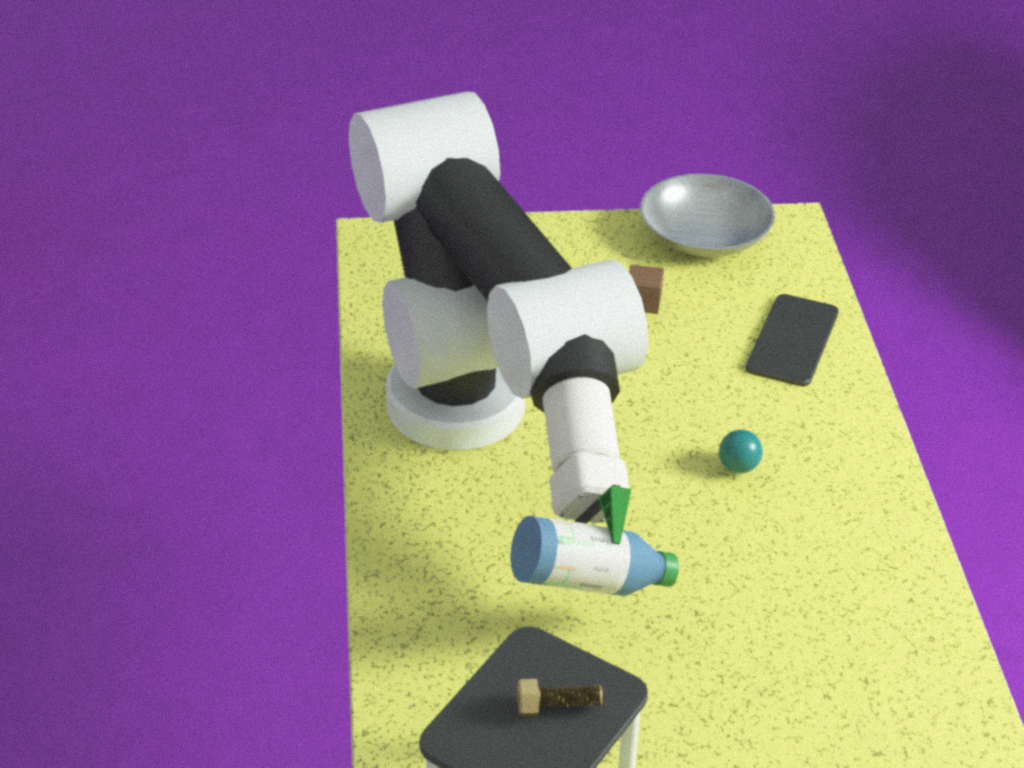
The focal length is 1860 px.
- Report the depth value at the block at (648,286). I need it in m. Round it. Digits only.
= 2.0
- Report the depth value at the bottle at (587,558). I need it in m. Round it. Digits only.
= 1.5
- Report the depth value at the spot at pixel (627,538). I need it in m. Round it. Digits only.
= 1.6
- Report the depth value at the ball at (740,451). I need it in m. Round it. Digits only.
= 1.8
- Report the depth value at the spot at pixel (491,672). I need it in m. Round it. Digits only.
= 1.4
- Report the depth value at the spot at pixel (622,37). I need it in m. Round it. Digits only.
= 4.1
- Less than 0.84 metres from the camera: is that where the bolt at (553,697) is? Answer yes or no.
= No
